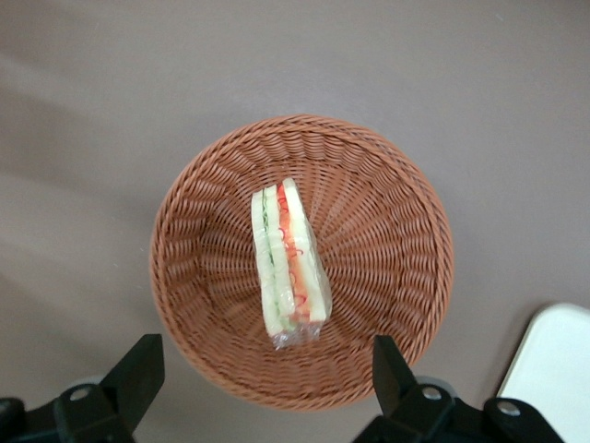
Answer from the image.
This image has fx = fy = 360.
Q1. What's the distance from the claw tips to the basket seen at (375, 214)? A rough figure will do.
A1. It measures 0.24 m.

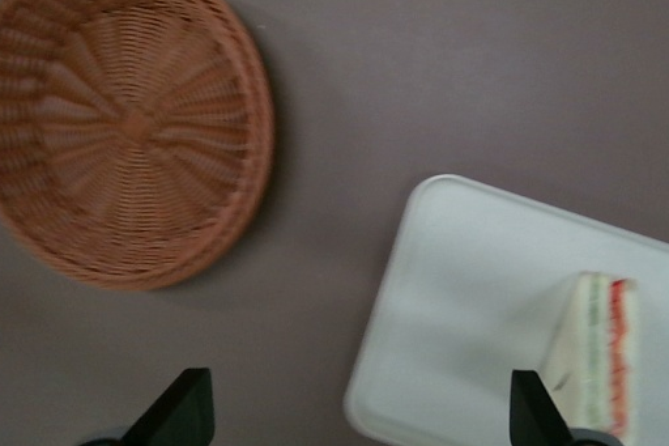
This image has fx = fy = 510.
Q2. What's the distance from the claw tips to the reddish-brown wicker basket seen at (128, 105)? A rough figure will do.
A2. It measures 0.43 m.

